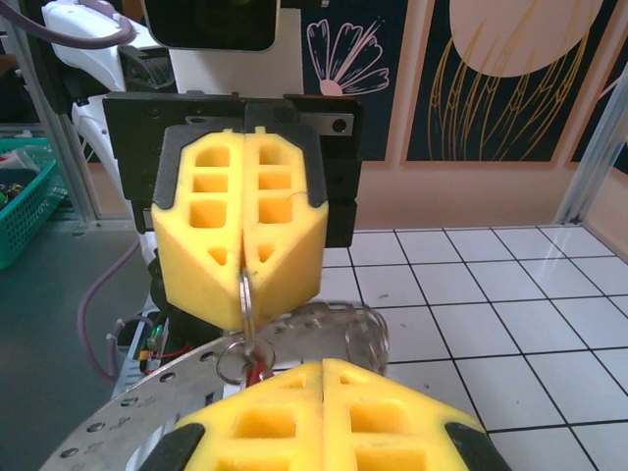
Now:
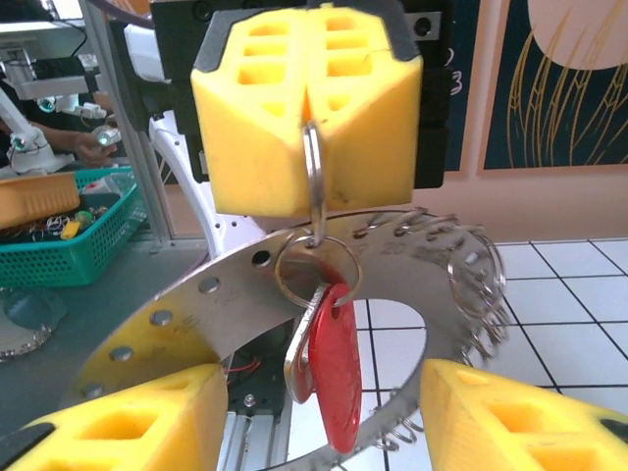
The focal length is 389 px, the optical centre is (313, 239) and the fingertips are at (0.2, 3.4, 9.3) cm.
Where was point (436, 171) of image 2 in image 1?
[345, 230]
